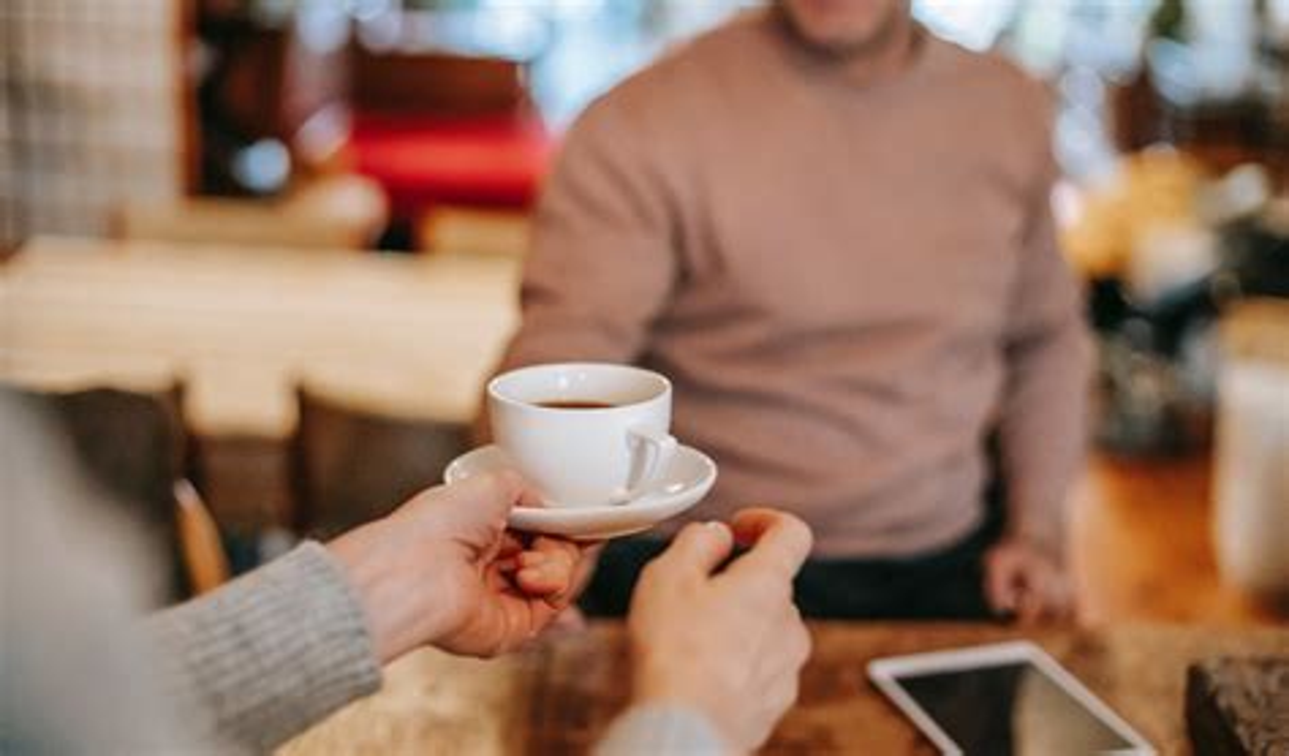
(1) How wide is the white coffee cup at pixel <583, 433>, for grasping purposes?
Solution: 0.3 ft.
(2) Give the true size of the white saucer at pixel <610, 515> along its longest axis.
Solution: 0.5 ft.
